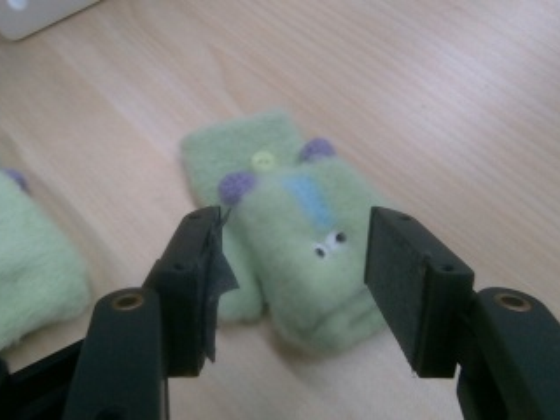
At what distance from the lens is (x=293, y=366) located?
0.150 metres

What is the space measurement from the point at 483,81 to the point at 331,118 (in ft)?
0.343

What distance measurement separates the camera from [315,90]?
0.716 ft

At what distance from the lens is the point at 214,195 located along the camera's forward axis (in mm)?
174

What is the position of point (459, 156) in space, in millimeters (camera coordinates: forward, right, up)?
(209, 96, 29)

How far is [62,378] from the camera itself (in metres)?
0.058

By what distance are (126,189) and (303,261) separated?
3.62 inches

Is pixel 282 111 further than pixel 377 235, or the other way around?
pixel 282 111

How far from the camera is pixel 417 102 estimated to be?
0.224m

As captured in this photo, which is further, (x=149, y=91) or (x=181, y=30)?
(x=181, y=30)

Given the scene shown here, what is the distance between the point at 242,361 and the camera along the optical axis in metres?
0.148

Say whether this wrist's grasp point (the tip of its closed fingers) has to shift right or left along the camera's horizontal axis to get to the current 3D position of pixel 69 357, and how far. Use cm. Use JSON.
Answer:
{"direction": "left", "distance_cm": 3.7}

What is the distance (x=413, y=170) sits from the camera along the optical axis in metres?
0.201

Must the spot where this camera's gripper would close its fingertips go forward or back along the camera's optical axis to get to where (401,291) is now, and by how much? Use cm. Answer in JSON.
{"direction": "back", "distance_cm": 3.3}

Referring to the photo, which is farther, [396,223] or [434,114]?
[434,114]

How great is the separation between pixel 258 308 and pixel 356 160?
0.310ft

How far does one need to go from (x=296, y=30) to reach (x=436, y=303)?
0.214 m

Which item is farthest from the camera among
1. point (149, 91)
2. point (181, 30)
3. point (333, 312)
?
point (181, 30)

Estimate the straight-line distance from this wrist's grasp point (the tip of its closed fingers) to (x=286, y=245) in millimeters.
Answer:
33

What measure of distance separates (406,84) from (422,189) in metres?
0.072

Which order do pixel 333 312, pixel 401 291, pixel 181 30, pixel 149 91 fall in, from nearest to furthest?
1. pixel 401 291
2. pixel 333 312
3. pixel 149 91
4. pixel 181 30

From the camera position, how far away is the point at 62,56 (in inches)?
8.16

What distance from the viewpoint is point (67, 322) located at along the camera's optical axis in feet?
0.476

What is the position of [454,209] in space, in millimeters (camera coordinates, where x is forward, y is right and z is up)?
(193, 86, 0)

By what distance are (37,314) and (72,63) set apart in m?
0.143

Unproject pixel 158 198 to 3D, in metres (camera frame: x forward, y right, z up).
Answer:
(0.176, -0.057, 0.005)

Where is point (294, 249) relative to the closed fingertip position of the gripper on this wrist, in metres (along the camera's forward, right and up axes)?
(0.032, 0.003, -0.008)
